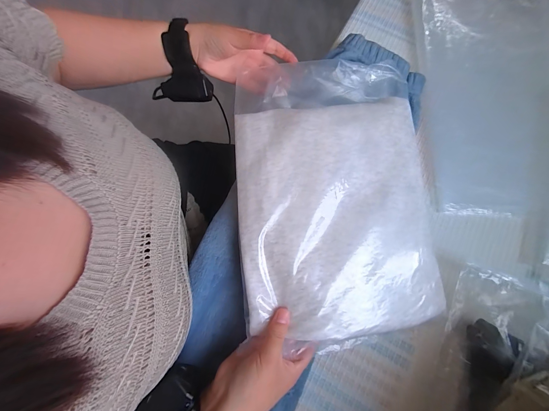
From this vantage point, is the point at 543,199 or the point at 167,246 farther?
the point at 543,199

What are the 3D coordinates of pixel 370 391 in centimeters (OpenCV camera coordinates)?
(12.1, 23.5, 30.3)

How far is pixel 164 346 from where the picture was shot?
0.21 metres

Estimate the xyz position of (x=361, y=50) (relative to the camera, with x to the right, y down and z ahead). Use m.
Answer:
(0.136, -0.240, 0.374)

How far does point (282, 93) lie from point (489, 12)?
42.4 cm

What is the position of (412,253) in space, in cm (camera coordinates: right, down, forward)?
(16.6, 5.8, 29.0)

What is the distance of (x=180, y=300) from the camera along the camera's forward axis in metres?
0.23

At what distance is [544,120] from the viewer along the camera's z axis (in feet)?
1.30

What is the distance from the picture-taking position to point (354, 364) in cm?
31.0

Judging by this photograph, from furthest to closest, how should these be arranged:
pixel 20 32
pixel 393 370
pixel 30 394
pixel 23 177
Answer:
pixel 393 370
pixel 20 32
pixel 23 177
pixel 30 394

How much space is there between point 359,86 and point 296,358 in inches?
14.05

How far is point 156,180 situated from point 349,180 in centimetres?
22.0

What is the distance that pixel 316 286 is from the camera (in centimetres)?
26.5

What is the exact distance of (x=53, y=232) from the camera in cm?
15.6

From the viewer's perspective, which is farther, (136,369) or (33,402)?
(136,369)

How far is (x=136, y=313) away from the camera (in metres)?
0.19

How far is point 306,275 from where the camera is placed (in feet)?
0.88

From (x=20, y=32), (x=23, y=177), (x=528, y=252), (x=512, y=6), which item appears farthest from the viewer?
(x=512, y=6)

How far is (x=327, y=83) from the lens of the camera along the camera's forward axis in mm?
332

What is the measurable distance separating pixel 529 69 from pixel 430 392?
0.53 metres

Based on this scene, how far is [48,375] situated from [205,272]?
0.582 ft

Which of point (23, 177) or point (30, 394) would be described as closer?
point (30, 394)

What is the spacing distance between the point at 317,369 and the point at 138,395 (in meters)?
0.21
